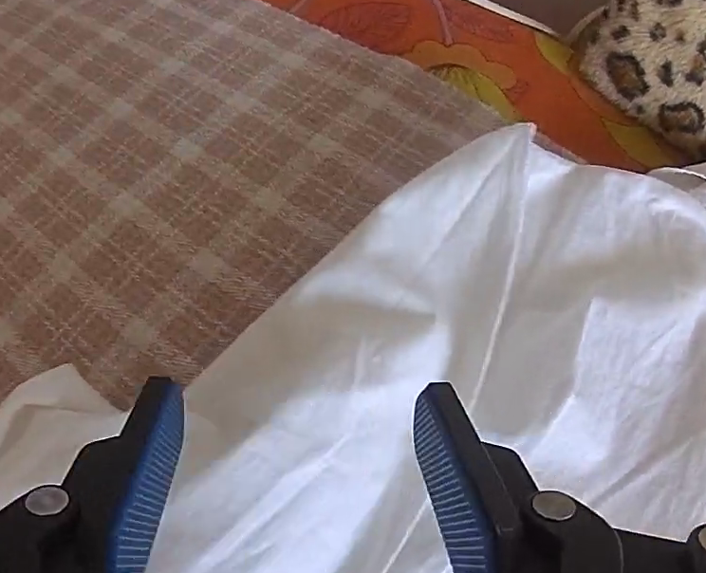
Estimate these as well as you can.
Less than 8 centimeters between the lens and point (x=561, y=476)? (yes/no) No
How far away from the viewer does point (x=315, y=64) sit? It's roughly 27.2 centimeters from the lens.
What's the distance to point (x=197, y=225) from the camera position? Somewhere near 22.8 centimeters.
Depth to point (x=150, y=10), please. The depth is 28.9 centimeters.
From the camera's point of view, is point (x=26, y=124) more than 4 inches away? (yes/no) Yes
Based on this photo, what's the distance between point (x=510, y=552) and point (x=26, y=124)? Best guess: 27.6 centimeters.
